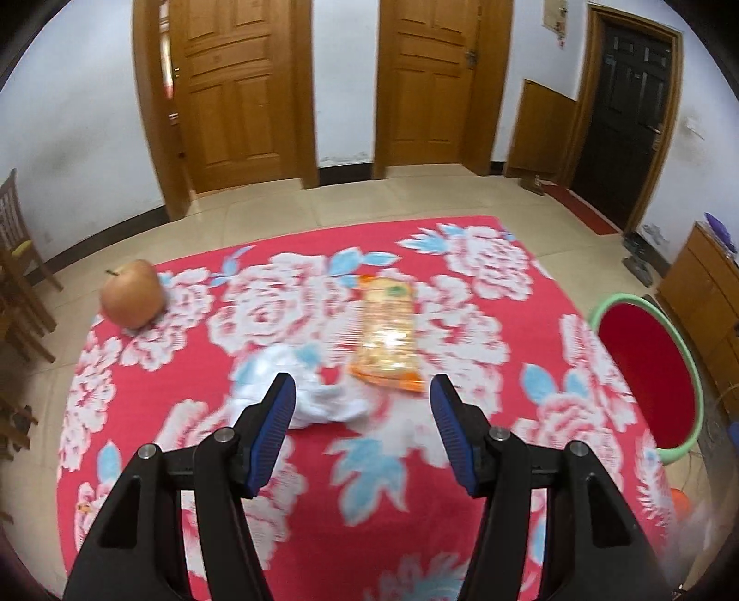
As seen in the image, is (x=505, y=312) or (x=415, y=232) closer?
(x=505, y=312)

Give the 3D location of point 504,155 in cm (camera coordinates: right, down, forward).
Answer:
(112.8, -122.2, 187.7)

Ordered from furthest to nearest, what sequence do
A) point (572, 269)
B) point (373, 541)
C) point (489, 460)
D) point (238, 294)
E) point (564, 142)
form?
1. point (564, 142)
2. point (572, 269)
3. point (238, 294)
4. point (373, 541)
5. point (489, 460)

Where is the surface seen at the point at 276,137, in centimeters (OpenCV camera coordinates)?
(-56.4, -106.9, 150.8)

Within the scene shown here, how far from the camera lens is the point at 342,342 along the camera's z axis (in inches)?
8.68

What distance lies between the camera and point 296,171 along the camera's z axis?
1.708 meters

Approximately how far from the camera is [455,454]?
7.9cm

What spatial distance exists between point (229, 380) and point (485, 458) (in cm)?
18.7

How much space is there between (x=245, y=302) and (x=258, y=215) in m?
1.364

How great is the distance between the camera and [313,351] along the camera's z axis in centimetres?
21.5

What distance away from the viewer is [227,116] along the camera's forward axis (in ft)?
4.380

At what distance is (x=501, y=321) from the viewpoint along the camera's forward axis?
0.239 meters

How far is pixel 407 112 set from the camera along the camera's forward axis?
1.639 meters

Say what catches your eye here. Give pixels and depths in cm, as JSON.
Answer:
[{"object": "tissue", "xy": [319, 393], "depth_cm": 14.6}, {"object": "table", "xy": [416, 486], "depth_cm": 14.7}, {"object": "wrapper", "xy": [387, 340], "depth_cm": 20.0}, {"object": "apple", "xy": [134, 298], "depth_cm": 19.4}]

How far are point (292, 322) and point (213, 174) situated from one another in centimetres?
190.4

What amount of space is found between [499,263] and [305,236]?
227mm

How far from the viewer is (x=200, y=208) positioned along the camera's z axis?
152.6 centimetres

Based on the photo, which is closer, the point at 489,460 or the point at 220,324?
the point at 489,460
